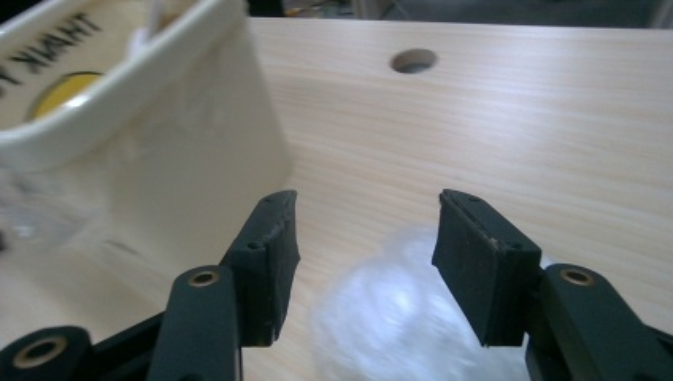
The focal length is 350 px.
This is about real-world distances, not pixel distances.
distance from pixel [424, 183] to pixel [672, 272]? Round it. Answer: about 15 cm
distance from pixel [629, 192] to pixel [142, 161]? Round it. Answer: about 29 cm
distance from pixel [111, 235] to pixel [446, 324]? Round it. Answer: about 19 cm
Which lies at a shorter distance from the camera: pixel [446, 324] or pixel [424, 183]? Answer: pixel [446, 324]
Checking: how far is pixel [629, 192] from my camera right now? Round it. Answer: about 22 cm
I'd like to know which is nearer the camera: pixel [142, 161] or pixel [427, 311]. Answer: pixel [142, 161]
